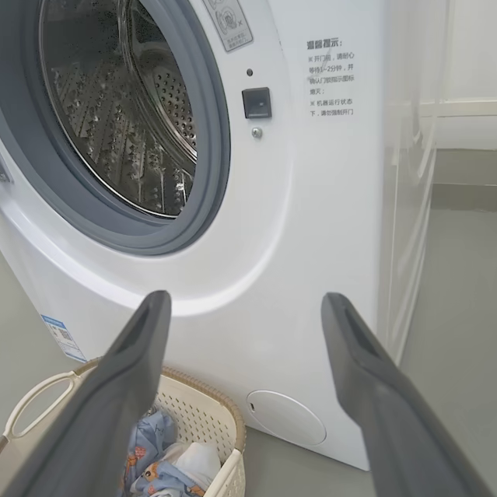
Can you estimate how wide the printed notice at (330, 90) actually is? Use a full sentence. The estimated width of the printed notice at (330, 90) is 3.0 centimeters.
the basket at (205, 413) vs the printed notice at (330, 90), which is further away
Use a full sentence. Measured from the camera, the farther of the basket at (205, 413) and the printed notice at (330, 90) is the basket.
